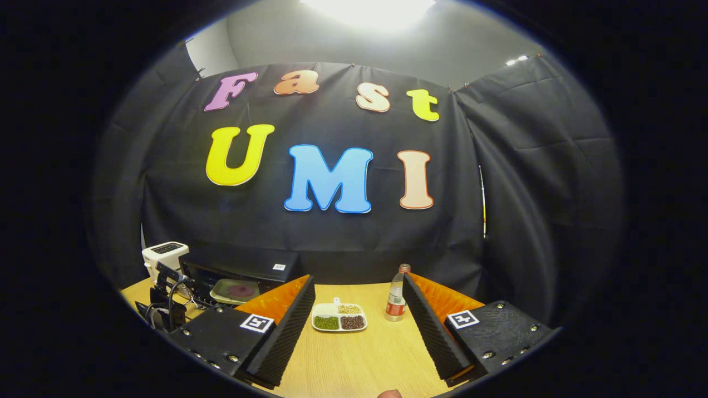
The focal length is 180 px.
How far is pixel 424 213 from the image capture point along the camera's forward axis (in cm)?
70.1

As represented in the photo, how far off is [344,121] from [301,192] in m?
0.37

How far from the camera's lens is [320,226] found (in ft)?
2.04

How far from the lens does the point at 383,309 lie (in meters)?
0.45

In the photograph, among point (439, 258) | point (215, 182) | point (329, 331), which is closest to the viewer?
point (329, 331)

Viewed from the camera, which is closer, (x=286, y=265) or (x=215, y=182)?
(x=286, y=265)

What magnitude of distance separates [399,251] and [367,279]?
0.19 meters

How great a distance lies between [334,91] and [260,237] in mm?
768

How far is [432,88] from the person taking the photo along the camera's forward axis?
82.3 cm

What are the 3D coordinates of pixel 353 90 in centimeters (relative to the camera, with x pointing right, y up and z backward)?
(-0.5, 58.1, -69.5)

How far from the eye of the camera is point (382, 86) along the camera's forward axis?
74.2 cm

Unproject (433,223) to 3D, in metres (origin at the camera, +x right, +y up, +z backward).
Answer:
(0.342, -0.118, -0.707)

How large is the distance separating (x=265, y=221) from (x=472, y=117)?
117.7 cm

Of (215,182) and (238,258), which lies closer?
(238,258)

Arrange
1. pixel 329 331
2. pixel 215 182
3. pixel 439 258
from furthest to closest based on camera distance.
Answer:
pixel 439 258, pixel 215 182, pixel 329 331

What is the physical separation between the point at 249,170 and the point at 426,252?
810 millimetres

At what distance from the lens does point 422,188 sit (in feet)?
2.32

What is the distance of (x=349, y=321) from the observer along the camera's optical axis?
1.229 feet

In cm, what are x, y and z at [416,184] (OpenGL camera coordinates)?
(25.6, 6.9, -70.2)

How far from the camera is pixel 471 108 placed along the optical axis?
73.6 centimetres

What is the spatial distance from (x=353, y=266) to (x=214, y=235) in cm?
58.3

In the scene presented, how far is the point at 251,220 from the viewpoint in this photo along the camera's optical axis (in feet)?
1.89

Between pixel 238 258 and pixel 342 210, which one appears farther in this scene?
pixel 342 210
